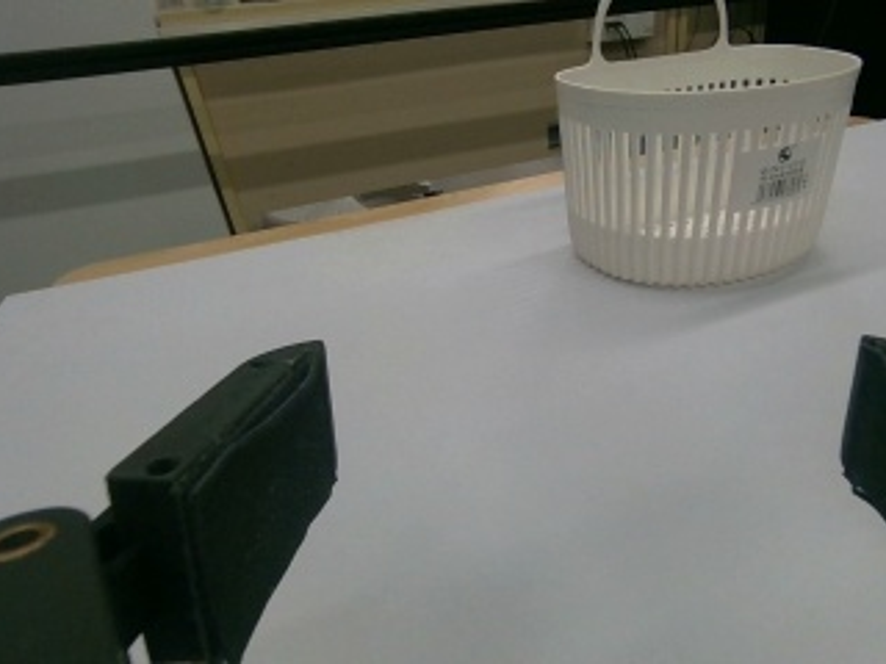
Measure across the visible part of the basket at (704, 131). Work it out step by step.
True size ≈ 14.0 cm
Edge pixels: (563, 142), (840, 142)
Apparent size = 840 − 563 = 277 px
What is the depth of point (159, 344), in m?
0.31
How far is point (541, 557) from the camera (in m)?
0.18
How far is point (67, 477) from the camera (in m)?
0.23
